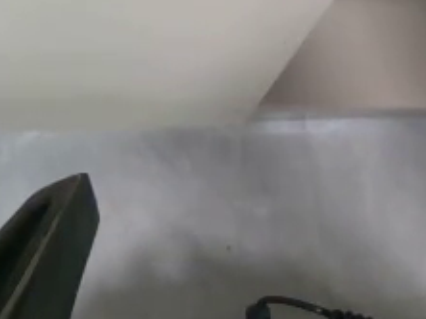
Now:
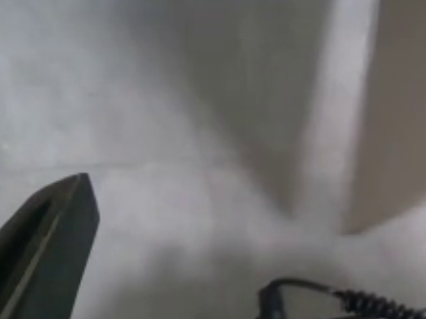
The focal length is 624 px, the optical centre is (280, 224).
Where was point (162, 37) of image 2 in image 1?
[291, 185]
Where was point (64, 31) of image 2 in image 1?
[201, 183]
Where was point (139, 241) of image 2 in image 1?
out of view
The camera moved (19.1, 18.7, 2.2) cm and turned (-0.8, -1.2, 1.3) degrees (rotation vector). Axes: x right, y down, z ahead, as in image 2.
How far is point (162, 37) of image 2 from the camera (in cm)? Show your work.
Same point in image 1: (291, 185)
Lens distortion: small
With the camera's turn undone = (291, 185) rotated by (0.8, 1.2, -1.3) degrees = (303, 176)
Parallax in x = 303 - 162 = 141 px
Pixels from centre = 303 - 280 = 23 px
Depth = (focal length · move right - pixels from centre · move ahead) / parallax = (624 · 19.1 - 23 · 2.2) / 141 = (11918.4 - 50.6) / 141 = 11867.8 / 141 = 84.2 cm
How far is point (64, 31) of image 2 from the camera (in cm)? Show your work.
Same point in image 1: (201, 183)
Lens distortion: small
With the camera's turn undone = (201, 183) rotated by (0.8, 1.2, -1.3) degrees = (213, 176)
Parallax in x = 213 - 64 = 149 px
Pixels from centre = 213 - 280 = -67 px
Depth = (focal length · move right - pixels from centre · move ahead) / parallax = (624 · 19.1 - (-67) · 2.2) / 149 = (11918.4 - (-147.4)) / 149 = 12065.8 / 149 = 81.0 cm
